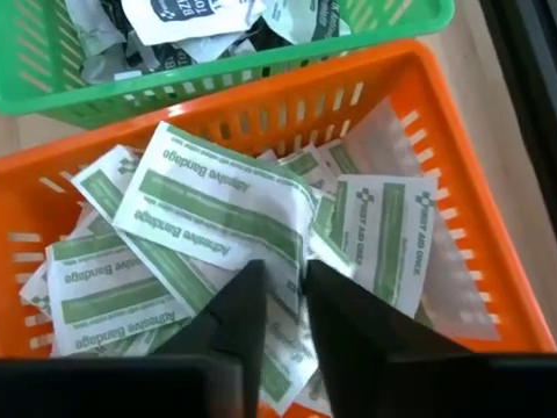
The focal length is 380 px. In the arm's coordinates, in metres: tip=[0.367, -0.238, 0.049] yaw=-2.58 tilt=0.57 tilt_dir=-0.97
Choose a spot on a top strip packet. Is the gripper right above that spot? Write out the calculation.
Top strip packet: pixel (276, 273)
Where the gripper would land: (291, 272)
Error right in the picture: about -0.004 m
Error up in the picture: about 0.000 m
Picture right, in the arm's axes = (cos(yaw), sin(yaw)) = (cos(-2.58), sin(-2.58)) = (-0.846, -0.533)
Picture up, in the arm's axes = (-sin(yaw), cos(yaw)) = (0.533, -0.846)
Move = error right * picture right + error up * picture up = -0.004 * (-0.846, -0.533) + 0.000 * (0.533, -0.846) = (0.003, 0.002) m
Target = tip + move = (0.367, -0.238) + (0.003, 0.002) = (0.370, -0.236) m
Distance to move = sqrt(0.003^2 + 0.002^2) = 0.004 m
Lined up (within 0.02 m)? 0.004 < 0.02, so yes
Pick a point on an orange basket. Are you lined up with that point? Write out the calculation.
Orange basket: pixel (508, 295)
Where the gripper would land: (291, 272)
Error right in the picture: about 0.063 m
Error up in the picture: about -0.007 m
Picture right, in the arm's axes = (cos(yaw), sin(yaw)) = (cos(-2.58), sin(-2.58)) = (-0.846, -0.533)
Picture up, in the arm's axes = (-sin(yaw), cos(yaw)) = (0.533, -0.846)
Move = error right * picture right + error up * picture up = 0.063 * (-0.846, -0.533) + (-0.007) * (0.533, -0.846) = (-0.057, -0.028) m
Target = tip + move = (0.367, -0.238) + (-0.057, -0.028) = (0.310, -0.266) m
Distance to move = sqrt((-0.057)^2 + (-0.028)^2) = 0.064 m
Lined up (within 0.02 m)? 0.064 >= 0.02, so no
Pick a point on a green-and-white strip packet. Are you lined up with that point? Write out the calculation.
Green-and-white strip packet: pixel (207, 209)
Where the gripper would land: (291, 272)
Error right in the picture: about -0.025 m
Error up in the picture: about 0.020 m
Picture right, in the arm's axes = (cos(yaw), sin(yaw)) = (cos(-2.58), sin(-2.58)) = (-0.846, -0.533)
Picture up, in the arm's axes = (-sin(yaw), cos(yaw)) = (0.533, -0.846)
Move = error right * picture right + error up * picture up = -0.025 * (-0.846, -0.533) + 0.020 * (0.533, -0.846) = (0.032, -0.004) m
Target = tip + move = (0.367, -0.238) + (0.032, -0.004) = (0.399, -0.242) m
Distance to move = sqrt(0.032^2 + (-0.004)^2) = 0.032 m
Lined up (within 0.02 m)? 0.032 >= 0.02, so no
